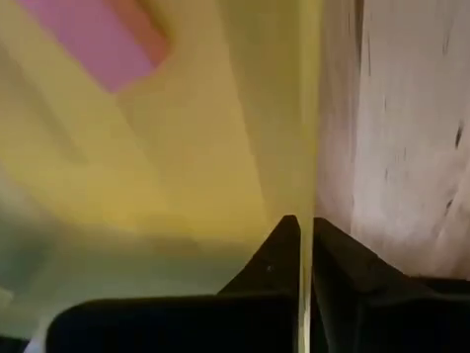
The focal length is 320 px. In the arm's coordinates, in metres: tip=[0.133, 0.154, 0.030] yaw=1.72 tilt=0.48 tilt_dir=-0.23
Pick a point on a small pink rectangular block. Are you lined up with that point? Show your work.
Small pink rectangular block: pixel (97, 37)
Going straight down, the gripper lands at: (325, 151)
Gap right in the picture ~ -0.081 m
Gap up in the picture ~ 0.047 m
Picture right, in the arm's axes = (cos(yaw), sin(yaw)) = (cos(1.72), sin(1.72)) = (-0.149, 0.989)
Picture up, in the arm's axes = (-sin(yaw), cos(yaw)) = (-0.989, -0.149)
Move = gap right * picture right + gap up * picture up = -0.081 * (-0.149, 0.989) + 0.047 * (-0.989, -0.149) = (-0.034, -0.087) m
Goal = tip + move = (0.133, 0.154) + (-0.034, -0.087) = (0.099, 0.067) m
Distance to move = sqrt((-0.034)**2 + (-0.087)**2) = 0.093 m
Lined up (within 0.02 m)? 0.093 >= 0.02, so no
